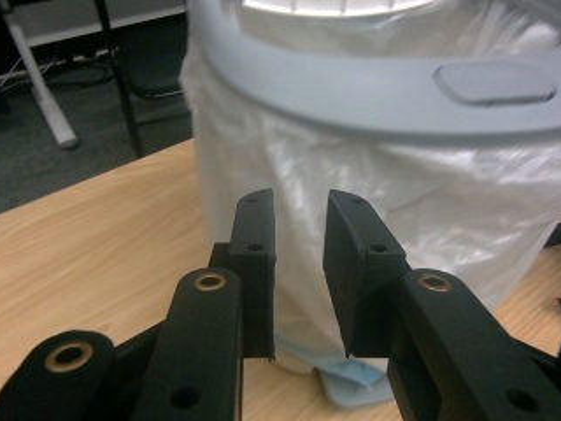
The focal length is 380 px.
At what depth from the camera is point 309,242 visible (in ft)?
0.410

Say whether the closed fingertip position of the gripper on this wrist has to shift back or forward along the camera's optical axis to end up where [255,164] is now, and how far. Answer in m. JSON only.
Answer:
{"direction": "forward", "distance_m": 0.025}

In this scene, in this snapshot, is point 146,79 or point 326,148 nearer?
point 326,148

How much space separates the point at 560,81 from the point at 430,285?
110 millimetres

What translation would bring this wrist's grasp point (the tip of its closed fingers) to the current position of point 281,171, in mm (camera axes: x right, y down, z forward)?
(-5, -21, 16)

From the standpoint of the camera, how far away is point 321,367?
9.76 inches

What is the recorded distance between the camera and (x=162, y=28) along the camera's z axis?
1151 mm

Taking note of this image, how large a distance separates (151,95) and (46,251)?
679 millimetres

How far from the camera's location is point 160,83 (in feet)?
3.105

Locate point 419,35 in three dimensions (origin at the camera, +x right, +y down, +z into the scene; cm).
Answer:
(9.8, -12.3, 27.1)

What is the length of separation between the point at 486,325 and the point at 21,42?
1782mm

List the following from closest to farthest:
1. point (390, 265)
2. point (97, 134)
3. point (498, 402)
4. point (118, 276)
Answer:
point (498, 402)
point (390, 265)
point (118, 276)
point (97, 134)

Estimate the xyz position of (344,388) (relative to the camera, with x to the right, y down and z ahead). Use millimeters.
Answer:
(45, 125, 269)

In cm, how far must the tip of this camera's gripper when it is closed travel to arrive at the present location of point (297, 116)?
3.9

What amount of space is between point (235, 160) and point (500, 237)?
0.106 metres

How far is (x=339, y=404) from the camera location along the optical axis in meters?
0.262

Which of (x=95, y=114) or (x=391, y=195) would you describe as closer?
(x=391, y=195)

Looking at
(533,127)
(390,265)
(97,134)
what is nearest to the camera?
(390,265)

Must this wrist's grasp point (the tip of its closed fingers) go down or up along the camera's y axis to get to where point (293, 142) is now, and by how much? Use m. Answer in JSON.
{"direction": "up", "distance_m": 0.030}

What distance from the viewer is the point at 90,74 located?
1761 mm

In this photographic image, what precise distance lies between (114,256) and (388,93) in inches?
12.92

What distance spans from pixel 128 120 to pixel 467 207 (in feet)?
3.362

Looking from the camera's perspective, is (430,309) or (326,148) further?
(326,148)

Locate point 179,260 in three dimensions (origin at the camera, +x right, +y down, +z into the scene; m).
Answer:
(-0.100, 0.049, 0.374)

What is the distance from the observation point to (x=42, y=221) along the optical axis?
1.300 ft

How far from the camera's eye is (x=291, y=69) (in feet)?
0.430

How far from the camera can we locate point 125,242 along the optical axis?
38.5 cm
